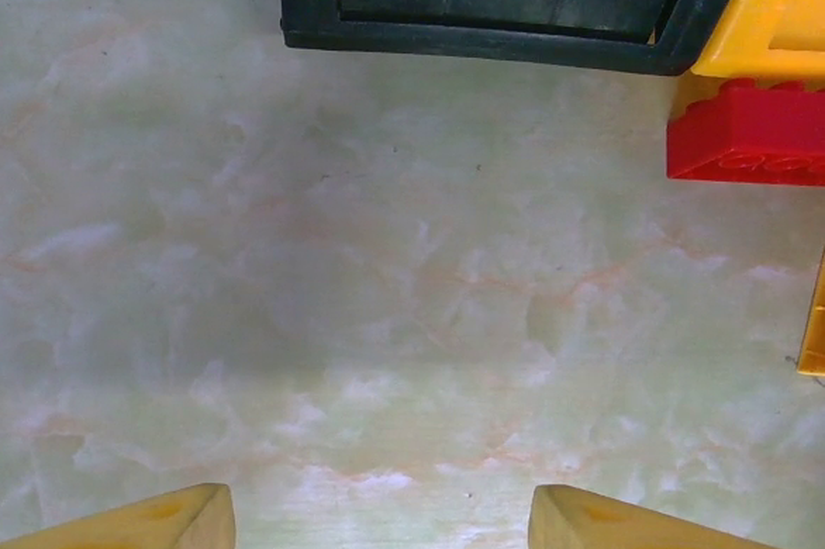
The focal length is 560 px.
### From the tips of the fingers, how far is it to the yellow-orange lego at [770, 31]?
6.4 inches.

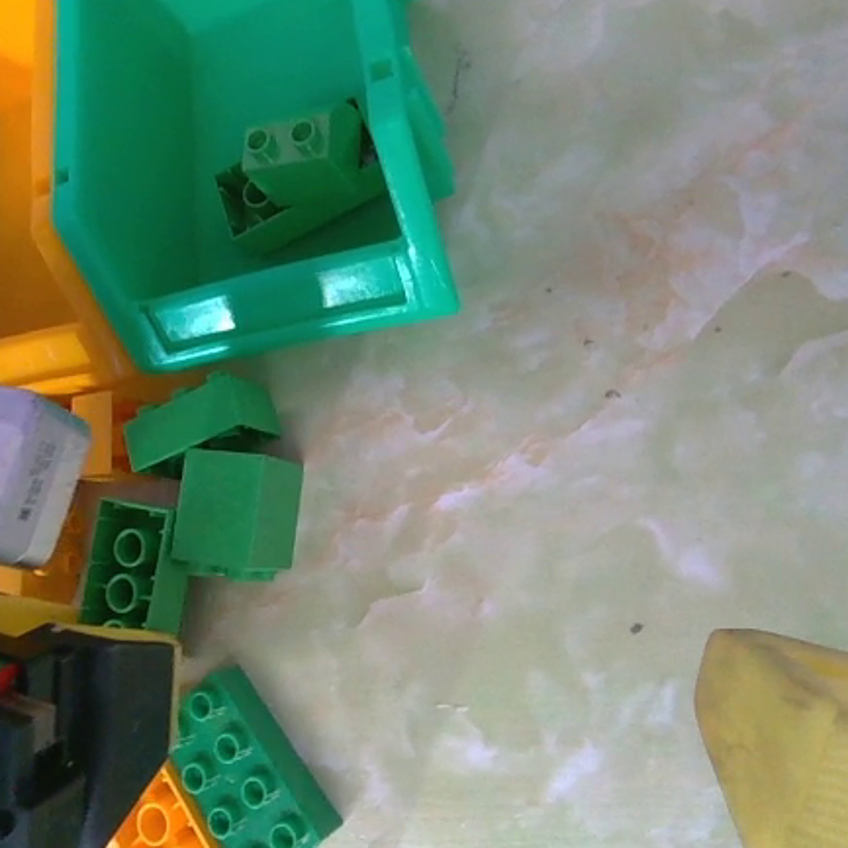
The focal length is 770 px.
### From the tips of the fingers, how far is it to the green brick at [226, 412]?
7.0 inches.

